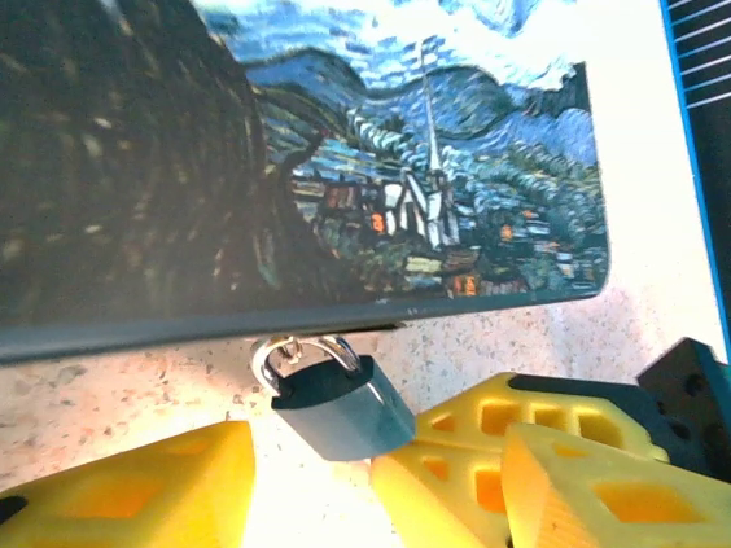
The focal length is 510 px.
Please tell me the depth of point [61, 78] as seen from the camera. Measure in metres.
0.046
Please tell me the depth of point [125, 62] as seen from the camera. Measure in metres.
0.050
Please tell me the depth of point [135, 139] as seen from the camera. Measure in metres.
0.050
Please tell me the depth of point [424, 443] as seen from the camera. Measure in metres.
0.124
